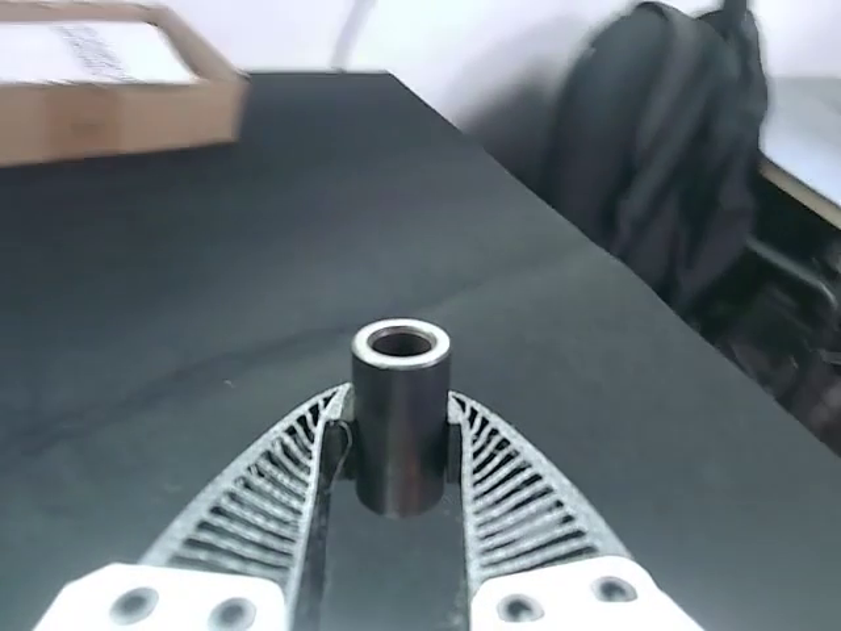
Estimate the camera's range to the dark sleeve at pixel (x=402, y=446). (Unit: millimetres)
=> Looking through the camera, the dark sleeve at pixel (x=402, y=446) is about 117 mm away.
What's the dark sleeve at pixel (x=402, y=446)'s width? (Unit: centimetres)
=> The true width of the dark sleeve at pixel (x=402, y=446) is 1.9 cm.
